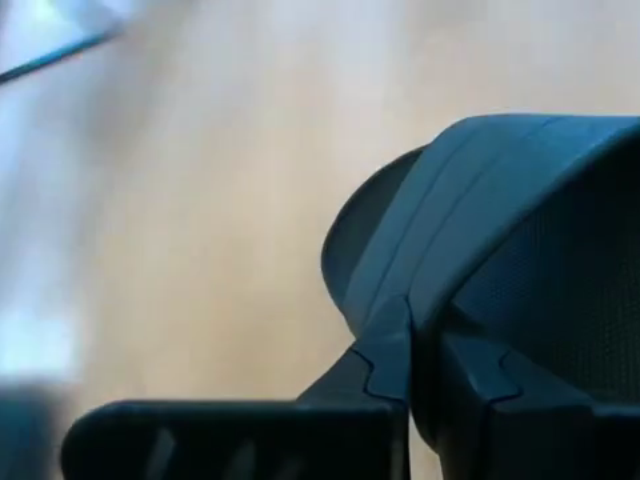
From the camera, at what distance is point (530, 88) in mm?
191

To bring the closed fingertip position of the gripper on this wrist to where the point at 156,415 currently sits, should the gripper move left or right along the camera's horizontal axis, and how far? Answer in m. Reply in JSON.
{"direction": "left", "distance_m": 0.034}

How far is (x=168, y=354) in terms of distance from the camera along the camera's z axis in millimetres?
249

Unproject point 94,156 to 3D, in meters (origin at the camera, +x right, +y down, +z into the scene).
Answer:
(-0.169, -0.063, 0.343)

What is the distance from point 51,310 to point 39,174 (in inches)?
5.01

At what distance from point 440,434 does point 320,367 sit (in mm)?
135

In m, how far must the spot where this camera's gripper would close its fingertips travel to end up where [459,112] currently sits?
0.14

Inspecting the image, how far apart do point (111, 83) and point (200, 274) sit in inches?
8.08

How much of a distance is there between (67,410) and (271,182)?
186mm

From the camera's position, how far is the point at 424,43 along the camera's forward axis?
22.7 centimetres

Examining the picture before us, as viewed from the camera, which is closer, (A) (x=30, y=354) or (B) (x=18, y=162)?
(A) (x=30, y=354)

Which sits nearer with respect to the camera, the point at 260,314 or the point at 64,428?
the point at 260,314

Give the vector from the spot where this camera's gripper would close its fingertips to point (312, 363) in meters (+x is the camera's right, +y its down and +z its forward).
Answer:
(-0.024, 0.038, 0.096)

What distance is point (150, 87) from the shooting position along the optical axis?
335 mm

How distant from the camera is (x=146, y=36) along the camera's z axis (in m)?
0.36

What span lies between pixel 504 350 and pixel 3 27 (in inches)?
24.28

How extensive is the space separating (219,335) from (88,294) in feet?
0.38

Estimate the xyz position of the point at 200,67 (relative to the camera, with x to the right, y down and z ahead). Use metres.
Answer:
(-0.083, -0.121, 0.313)

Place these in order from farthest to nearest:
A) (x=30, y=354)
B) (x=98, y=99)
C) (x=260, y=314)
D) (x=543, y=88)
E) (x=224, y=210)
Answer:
(x=98, y=99) → (x=30, y=354) → (x=224, y=210) → (x=260, y=314) → (x=543, y=88)

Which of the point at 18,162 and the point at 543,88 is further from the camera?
the point at 18,162

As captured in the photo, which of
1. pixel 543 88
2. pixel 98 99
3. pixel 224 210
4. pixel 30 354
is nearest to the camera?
pixel 543 88

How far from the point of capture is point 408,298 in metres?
0.10

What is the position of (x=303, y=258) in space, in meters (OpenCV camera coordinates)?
(-0.008, 0.009, 0.224)

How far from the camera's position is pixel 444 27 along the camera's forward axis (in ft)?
0.73

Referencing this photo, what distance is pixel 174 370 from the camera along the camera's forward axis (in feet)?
0.80

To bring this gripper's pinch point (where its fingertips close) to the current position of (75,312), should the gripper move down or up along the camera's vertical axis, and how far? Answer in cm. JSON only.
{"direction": "down", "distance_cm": 2.8}

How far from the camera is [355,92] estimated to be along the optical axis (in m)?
0.24
